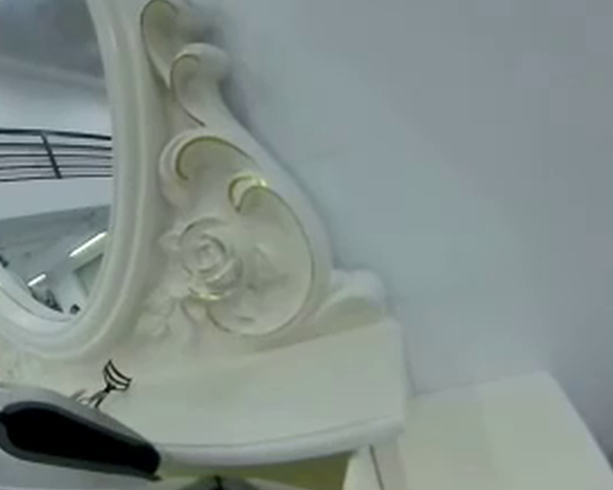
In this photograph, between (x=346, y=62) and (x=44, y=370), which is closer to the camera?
(x=346, y=62)

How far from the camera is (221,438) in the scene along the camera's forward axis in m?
0.174

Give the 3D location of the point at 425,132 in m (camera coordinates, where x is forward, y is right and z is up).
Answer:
(0.277, 0.096, 0.090)

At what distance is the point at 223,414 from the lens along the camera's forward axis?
0.671 feet

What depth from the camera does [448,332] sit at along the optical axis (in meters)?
0.291

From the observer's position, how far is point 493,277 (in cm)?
27.8

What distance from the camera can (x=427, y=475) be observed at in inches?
8.13

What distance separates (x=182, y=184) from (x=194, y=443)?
0.690 ft

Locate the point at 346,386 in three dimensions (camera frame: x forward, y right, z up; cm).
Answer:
(19.5, 2.6, -8.3)

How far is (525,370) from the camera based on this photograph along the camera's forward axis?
0.278 meters

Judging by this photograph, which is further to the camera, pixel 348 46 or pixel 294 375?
pixel 348 46

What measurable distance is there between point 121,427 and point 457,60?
0.356 m

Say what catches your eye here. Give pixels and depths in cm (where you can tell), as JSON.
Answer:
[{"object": "oval mirror", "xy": [30, 134]}, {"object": "curler", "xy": [107, 386], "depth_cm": 29.9}]

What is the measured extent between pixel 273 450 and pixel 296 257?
0.152 m

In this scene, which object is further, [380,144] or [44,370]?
[44,370]

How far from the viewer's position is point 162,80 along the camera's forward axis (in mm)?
274

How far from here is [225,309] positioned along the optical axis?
0.968 ft

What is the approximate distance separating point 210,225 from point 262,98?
12.4 centimetres
